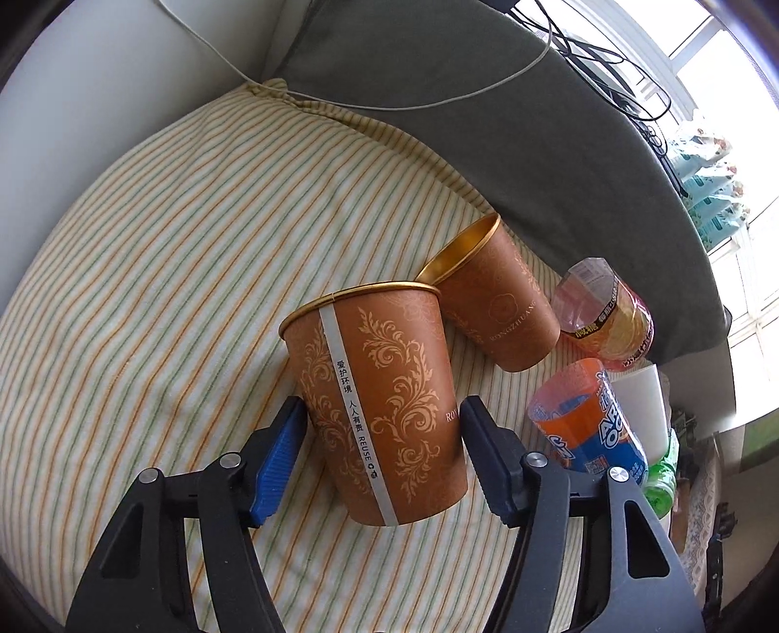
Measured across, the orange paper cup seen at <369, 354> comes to 5.3 centimetres.
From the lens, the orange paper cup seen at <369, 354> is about 9.2 centimetres away.
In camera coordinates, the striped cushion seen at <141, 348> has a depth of 10.9 centimetres.
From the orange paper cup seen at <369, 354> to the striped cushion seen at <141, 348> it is 11.3 centimetres.
